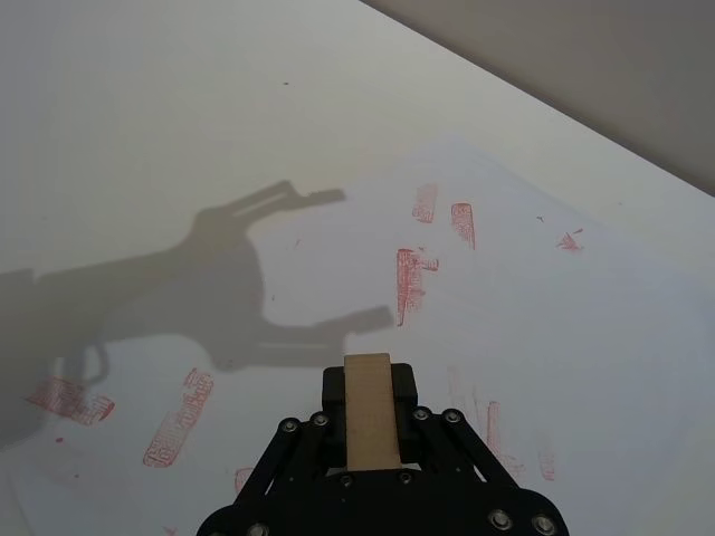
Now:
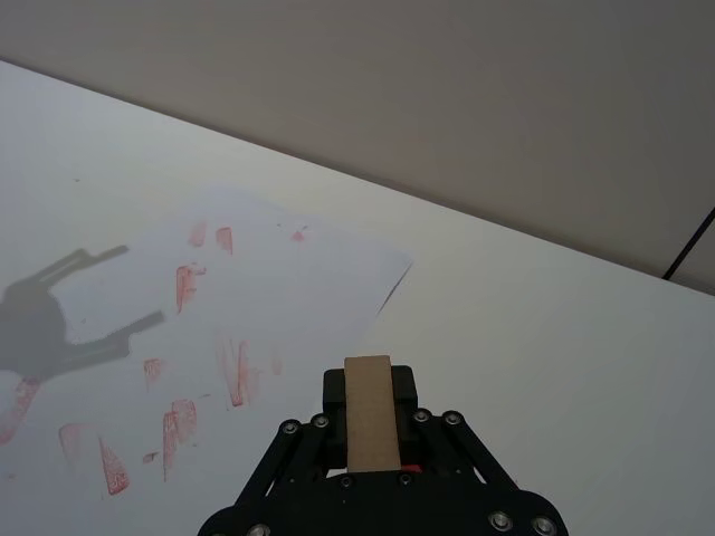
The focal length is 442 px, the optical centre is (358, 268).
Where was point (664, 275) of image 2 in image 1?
out of view
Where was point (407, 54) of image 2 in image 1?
out of view
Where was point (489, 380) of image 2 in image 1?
out of view
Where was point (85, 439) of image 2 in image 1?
hidden
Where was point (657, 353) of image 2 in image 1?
out of view
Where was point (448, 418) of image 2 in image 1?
on the gripper
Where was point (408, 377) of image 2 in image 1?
on the gripper
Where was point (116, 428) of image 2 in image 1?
hidden
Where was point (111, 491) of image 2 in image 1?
out of view
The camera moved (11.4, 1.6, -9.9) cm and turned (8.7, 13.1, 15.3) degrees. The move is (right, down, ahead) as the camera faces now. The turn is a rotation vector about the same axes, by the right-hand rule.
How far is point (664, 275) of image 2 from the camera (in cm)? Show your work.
Same point in image 1: out of view, so can't triangulate
Depth by eye ~ 33.2 cm
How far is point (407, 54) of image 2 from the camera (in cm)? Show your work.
Same point in image 1: out of view, so can't triangulate
Depth by eye ~ 33.8 cm
